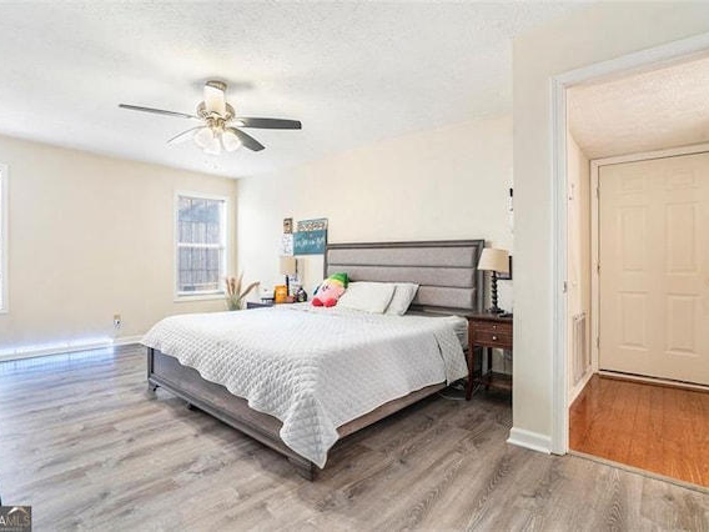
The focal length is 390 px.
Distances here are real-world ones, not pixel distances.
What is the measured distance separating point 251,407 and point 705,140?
4314 mm

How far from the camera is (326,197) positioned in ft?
16.9

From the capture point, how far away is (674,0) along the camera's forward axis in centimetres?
190

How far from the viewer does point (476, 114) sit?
363 centimetres

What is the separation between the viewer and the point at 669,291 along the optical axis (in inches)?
146

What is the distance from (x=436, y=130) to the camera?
402cm

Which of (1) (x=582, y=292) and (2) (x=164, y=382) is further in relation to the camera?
(1) (x=582, y=292)

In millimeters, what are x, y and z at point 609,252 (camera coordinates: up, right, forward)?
(134, 2614, 3997)

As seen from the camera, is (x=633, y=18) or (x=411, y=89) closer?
(x=633, y=18)

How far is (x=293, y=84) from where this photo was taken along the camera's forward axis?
3047 millimetres

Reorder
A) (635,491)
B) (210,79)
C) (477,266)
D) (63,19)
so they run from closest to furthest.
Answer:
(635,491) < (63,19) < (210,79) < (477,266)

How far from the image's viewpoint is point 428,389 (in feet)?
9.78

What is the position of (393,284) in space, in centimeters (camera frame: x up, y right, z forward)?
(-19, 41, 406)

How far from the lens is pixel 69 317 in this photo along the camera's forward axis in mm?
4781

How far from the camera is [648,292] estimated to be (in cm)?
380

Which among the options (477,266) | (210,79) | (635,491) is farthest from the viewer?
(477,266)

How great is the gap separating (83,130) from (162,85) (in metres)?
1.76

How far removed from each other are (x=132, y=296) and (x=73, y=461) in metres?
3.57

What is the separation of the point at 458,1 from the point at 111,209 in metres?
4.90

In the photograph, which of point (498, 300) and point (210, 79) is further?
point (498, 300)

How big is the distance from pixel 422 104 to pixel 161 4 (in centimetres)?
211

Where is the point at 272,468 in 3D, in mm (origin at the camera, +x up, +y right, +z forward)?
(-1114, -449, 2135)

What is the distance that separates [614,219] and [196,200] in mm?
5629
